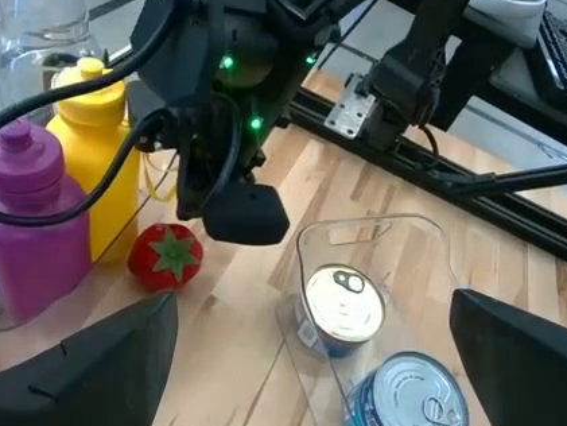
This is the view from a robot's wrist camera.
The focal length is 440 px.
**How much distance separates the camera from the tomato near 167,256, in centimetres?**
38.7

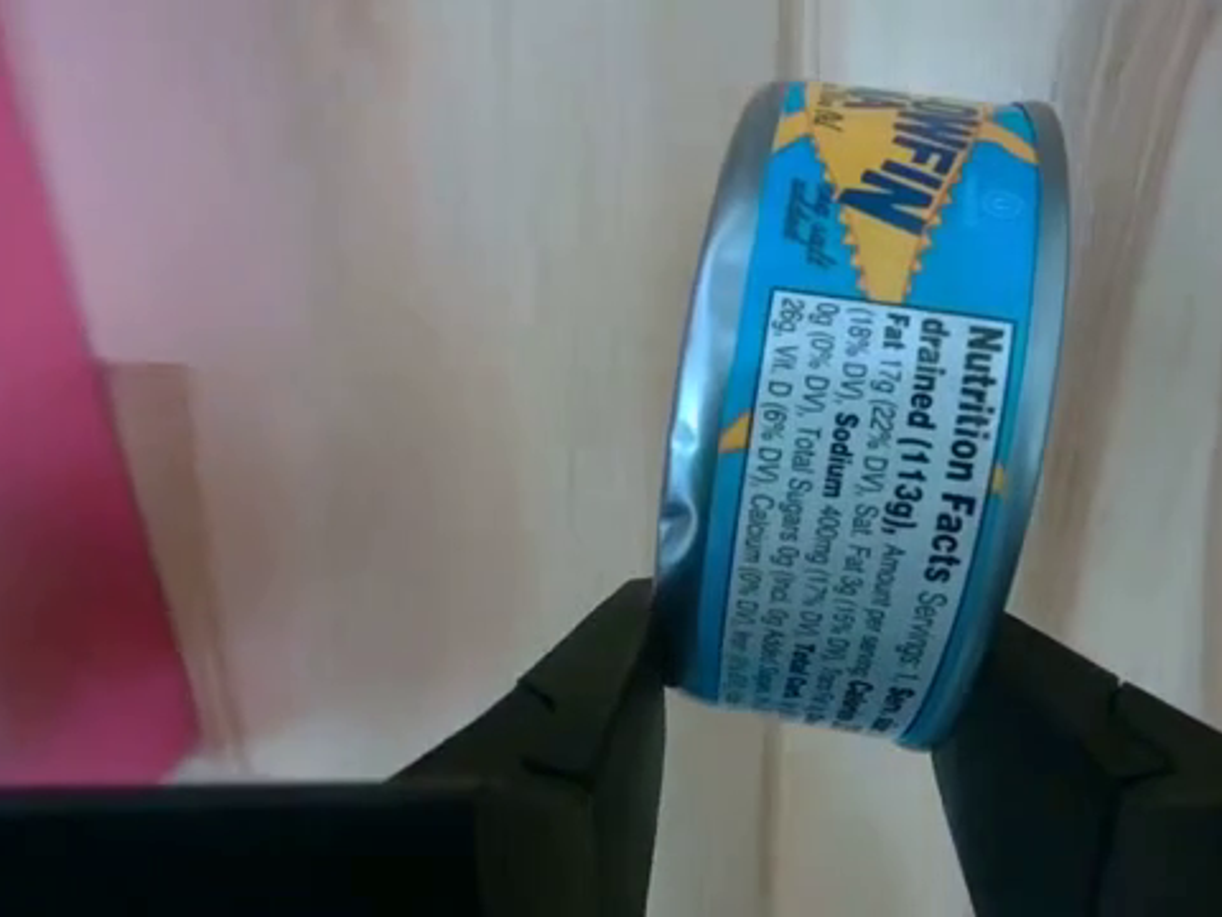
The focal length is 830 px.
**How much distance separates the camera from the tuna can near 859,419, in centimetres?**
7.6

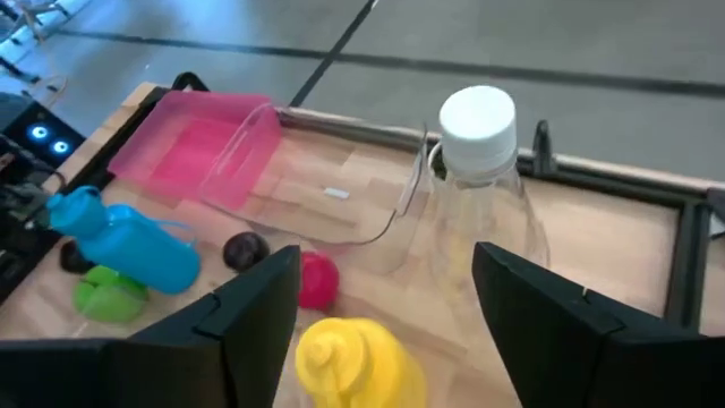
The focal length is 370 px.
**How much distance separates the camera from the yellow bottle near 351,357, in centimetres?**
22.2

